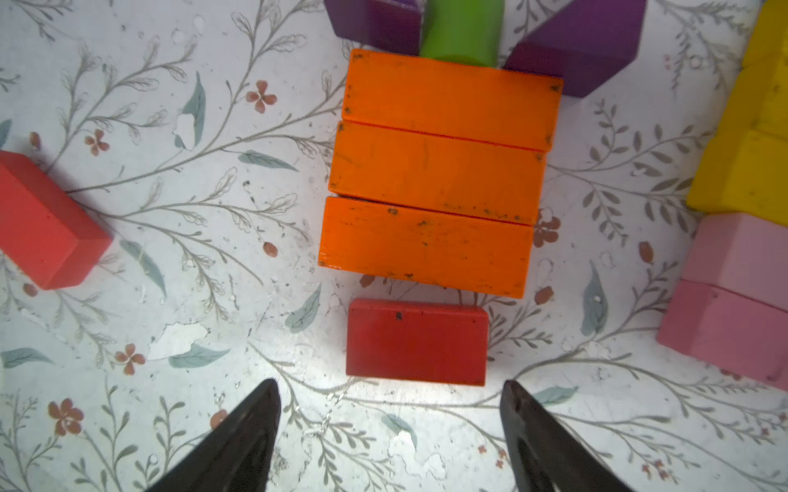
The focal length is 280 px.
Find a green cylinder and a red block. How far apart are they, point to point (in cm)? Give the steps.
Green cylinder: at (461, 38), depth: about 11.2 cm
Red block: at (408, 340), depth: about 11.9 cm
Gap across the image: about 11.9 cm
Depth gap = 11.9 - 11.2 = 0.7 cm
Total distance = sqrt(gap across the image^2 + depth gap^2) = sqrt(11.9^2 + 0.7^2) = 11.9 cm
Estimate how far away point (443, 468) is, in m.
0.134
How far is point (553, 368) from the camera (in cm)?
13.0
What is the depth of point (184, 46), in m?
0.135
